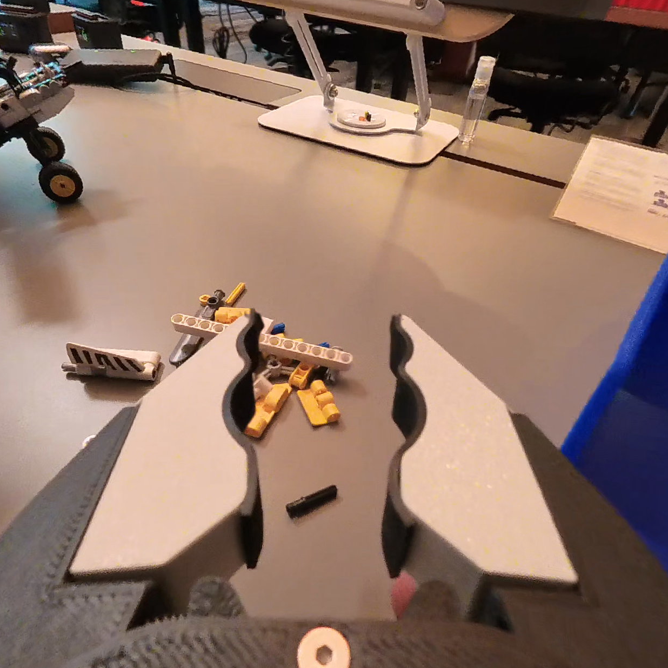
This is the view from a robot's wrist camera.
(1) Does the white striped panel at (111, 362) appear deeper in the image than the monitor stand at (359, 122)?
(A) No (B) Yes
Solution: (A)
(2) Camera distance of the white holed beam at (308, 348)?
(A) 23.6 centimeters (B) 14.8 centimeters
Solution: (A)
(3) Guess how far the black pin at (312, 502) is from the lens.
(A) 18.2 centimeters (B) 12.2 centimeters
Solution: (A)
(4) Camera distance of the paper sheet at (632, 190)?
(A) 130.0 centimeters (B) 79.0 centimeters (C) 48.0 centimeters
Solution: (C)
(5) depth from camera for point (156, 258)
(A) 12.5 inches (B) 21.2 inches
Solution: (A)
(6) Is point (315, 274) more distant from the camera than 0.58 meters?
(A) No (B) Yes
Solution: (A)
